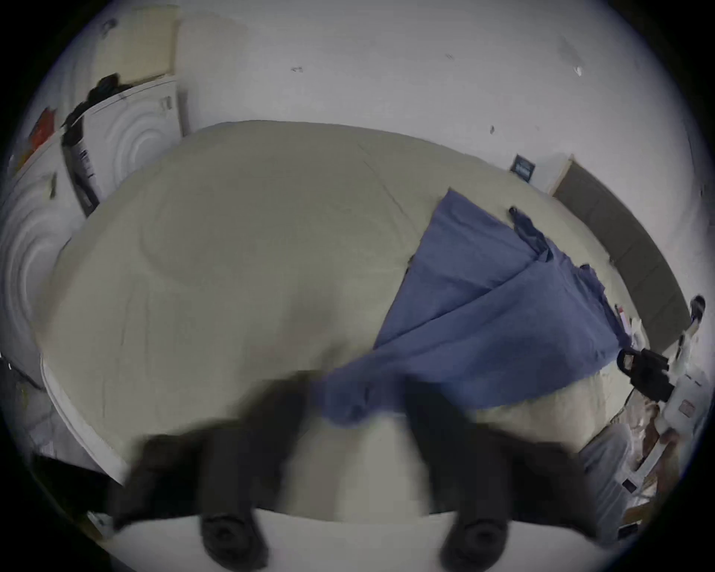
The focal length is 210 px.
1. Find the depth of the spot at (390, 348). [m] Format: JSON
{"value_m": 0.178}
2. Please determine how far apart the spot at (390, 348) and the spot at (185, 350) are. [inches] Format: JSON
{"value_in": 7.6}
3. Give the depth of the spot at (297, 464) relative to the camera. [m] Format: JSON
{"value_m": 0.117}
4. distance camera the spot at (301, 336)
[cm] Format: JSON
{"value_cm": 17.8}
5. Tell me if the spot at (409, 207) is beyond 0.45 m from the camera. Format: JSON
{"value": false}
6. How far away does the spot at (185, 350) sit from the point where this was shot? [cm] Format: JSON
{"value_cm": 14.8}
